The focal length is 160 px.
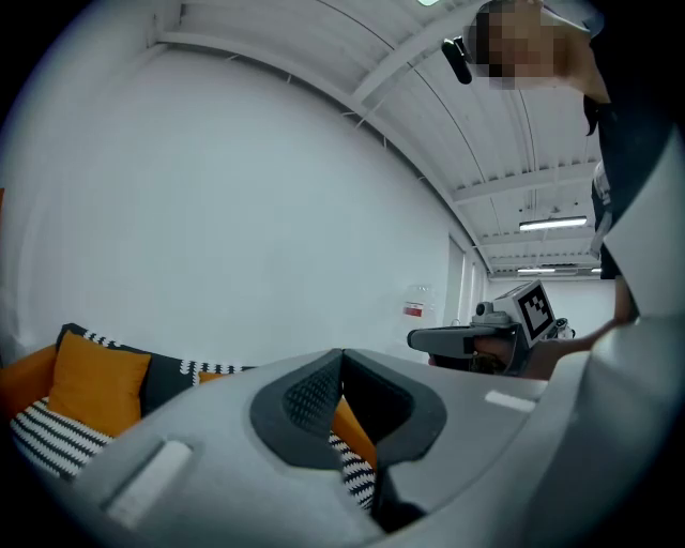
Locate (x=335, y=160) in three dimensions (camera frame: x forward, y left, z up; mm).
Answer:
(1104, 52, 853)

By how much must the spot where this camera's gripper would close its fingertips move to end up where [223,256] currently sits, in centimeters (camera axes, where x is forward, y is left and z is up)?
(58.1, 59.4, 12.4)

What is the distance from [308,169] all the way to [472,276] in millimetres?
4566

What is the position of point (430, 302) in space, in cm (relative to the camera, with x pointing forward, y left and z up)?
(117.8, -70.2, -25.3)

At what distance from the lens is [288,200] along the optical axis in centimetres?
89.5

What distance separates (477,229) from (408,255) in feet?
9.21

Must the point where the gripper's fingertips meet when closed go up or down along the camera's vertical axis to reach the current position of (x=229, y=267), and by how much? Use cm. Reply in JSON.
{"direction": "up", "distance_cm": 7.1}

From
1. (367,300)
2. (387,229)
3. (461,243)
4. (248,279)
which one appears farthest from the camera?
(461,243)

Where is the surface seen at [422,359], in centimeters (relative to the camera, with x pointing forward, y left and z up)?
(100.9, -57.4, -63.8)

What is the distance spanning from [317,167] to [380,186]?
0.65 m

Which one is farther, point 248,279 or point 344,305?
point 344,305

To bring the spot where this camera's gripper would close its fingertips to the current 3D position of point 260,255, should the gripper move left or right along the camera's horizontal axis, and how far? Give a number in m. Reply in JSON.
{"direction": "left", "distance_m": 0.440}

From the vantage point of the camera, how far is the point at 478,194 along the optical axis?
1746 mm

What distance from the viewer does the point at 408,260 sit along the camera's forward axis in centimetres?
155.7

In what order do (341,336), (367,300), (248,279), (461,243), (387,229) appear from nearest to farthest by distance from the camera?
(248,279)
(341,336)
(367,300)
(387,229)
(461,243)

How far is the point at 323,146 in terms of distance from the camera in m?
1.05

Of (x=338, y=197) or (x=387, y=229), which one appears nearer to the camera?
(x=338, y=197)

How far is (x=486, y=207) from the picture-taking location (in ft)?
7.11

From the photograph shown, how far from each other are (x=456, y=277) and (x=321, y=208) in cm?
311.4

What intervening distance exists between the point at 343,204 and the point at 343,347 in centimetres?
101.8

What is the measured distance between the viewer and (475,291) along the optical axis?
3657 millimetres

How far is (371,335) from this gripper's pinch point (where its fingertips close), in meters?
1.23

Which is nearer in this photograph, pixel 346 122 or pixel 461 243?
pixel 346 122

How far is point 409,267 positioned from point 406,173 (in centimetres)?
112.1

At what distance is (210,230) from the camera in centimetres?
65.3

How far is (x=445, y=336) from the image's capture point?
0.534 feet

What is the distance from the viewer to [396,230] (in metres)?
1.47
